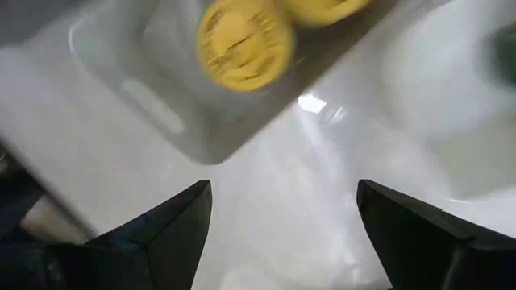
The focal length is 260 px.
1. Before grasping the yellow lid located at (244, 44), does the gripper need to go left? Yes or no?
Yes.
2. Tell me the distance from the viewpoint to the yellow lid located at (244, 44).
13.4 centimeters.
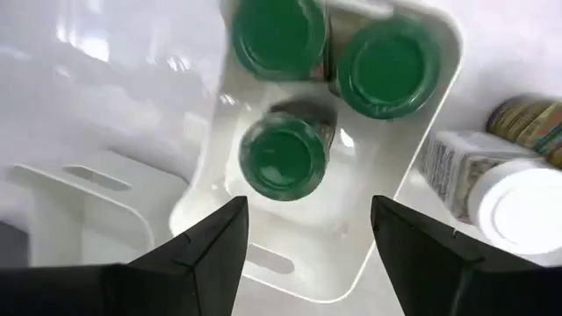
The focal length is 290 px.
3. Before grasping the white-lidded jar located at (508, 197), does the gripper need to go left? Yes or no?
No.
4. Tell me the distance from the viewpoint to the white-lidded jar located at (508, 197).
13.3 centimeters.
